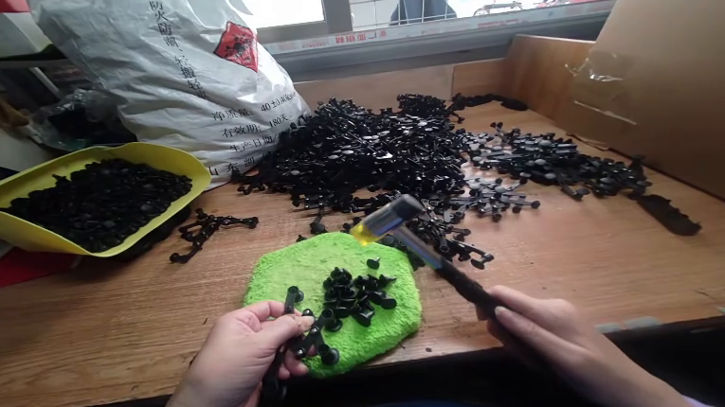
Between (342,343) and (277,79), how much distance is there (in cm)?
58.0

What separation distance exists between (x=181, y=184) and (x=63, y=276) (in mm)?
233

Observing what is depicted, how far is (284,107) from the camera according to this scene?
1.855 ft

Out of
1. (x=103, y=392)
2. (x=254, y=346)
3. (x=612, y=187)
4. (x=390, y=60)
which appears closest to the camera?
(x=254, y=346)

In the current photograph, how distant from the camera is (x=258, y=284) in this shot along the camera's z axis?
335mm

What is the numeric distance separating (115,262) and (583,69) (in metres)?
0.941

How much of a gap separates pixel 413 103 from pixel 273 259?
2.023 ft

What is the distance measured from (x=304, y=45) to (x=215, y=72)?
0.368 metres

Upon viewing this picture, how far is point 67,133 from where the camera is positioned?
0.621 m

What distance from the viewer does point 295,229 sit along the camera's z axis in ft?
1.477

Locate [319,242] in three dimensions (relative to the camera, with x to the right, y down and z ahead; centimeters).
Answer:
(-5.7, 6.5, 38.3)

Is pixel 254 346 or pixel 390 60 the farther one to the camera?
pixel 390 60

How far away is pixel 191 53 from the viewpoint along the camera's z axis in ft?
1.422

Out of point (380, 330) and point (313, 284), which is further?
point (313, 284)

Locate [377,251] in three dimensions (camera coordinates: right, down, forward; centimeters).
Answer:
(1.6, 7.6, 36.5)

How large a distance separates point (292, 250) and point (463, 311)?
0.209 m

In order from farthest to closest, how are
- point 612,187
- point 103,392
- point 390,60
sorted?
point 390,60
point 612,187
point 103,392

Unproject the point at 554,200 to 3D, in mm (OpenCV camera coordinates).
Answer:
(282, -7, 464)

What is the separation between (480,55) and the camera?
805 mm

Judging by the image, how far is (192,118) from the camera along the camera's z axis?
0.473 m

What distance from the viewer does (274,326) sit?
238 mm

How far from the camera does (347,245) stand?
37.3 cm

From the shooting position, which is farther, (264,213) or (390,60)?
(390,60)
